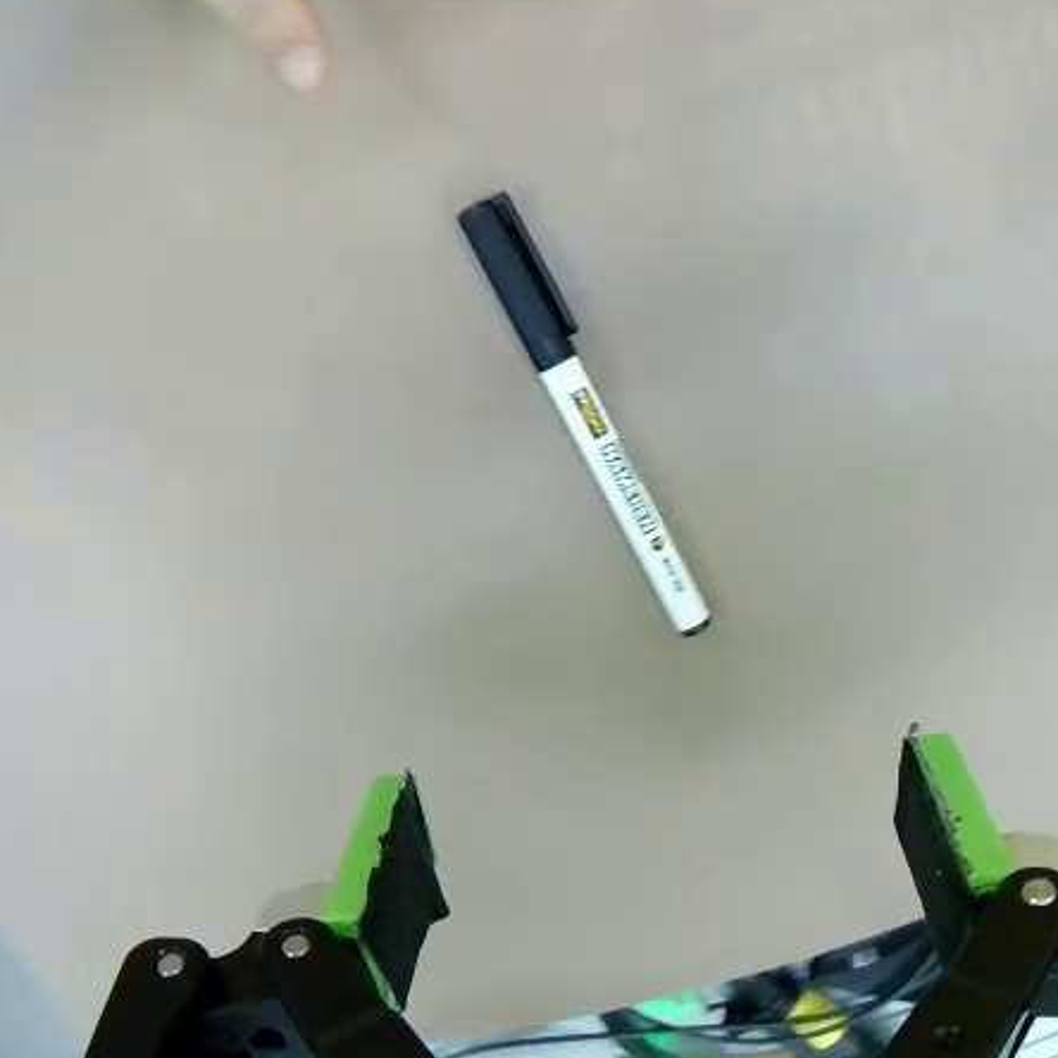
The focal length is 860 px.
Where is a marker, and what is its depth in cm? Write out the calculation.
Position in the image: (496, 232)
Opposite edges: (481, 203), (702, 630)
Size in pixels = √((702 − 481)² + (630 − 203)²) = 481 px
Actual size ≈ 13.8 cm
Distance = focal length × actual size / size in pixels = 860 × 13.8 / 481 = 24.7 cm
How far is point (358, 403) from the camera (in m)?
0.25
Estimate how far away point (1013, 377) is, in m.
0.23
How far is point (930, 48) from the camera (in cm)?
21.3
